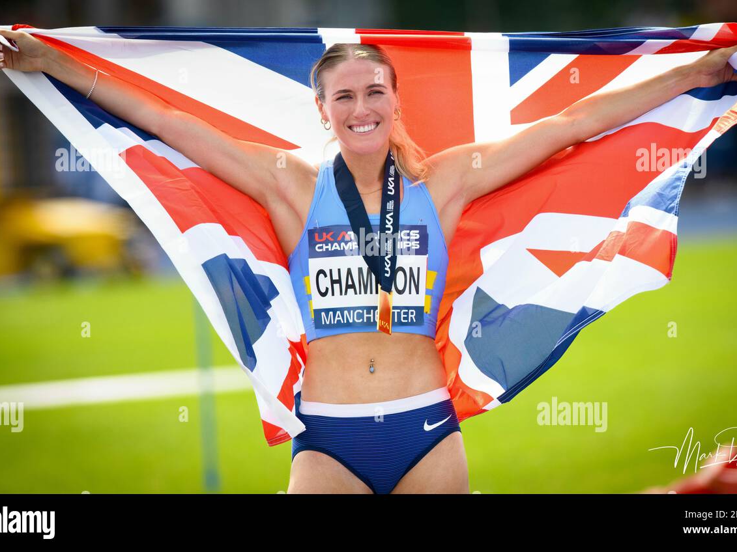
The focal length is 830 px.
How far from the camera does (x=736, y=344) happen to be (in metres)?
12.0

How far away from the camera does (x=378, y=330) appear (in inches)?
148

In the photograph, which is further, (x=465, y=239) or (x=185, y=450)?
(x=185, y=450)

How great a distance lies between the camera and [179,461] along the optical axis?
8128 millimetres

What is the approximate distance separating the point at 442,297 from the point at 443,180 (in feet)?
1.98

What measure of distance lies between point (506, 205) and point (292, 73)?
139cm

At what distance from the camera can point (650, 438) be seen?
806 cm

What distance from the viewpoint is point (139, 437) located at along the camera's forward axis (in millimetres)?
8996

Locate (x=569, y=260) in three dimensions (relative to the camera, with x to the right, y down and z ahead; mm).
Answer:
(1066, -81, 4380)

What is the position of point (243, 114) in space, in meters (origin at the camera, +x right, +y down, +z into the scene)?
(-0.70, -0.90, 4.63)

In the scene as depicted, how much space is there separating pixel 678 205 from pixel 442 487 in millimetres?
1922

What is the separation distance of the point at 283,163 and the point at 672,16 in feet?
112

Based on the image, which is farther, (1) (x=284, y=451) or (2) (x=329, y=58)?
(1) (x=284, y=451)

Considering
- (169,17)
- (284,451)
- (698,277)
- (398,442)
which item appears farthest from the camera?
(169,17)

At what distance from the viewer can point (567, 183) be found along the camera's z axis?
4400 millimetres

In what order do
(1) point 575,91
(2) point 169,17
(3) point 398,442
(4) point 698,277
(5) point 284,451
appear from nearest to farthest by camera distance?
(3) point 398,442 → (1) point 575,91 → (5) point 284,451 → (4) point 698,277 → (2) point 169,17

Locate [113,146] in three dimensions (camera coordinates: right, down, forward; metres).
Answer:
(-1.28, -0.65, 4.19)

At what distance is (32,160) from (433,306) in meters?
26.0

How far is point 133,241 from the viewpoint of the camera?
21.1 m

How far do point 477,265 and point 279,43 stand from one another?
1.64 metres

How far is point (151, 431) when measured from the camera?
9206mm

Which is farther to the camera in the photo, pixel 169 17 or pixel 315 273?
pixel 169 17

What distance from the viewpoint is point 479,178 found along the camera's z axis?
4.00 m
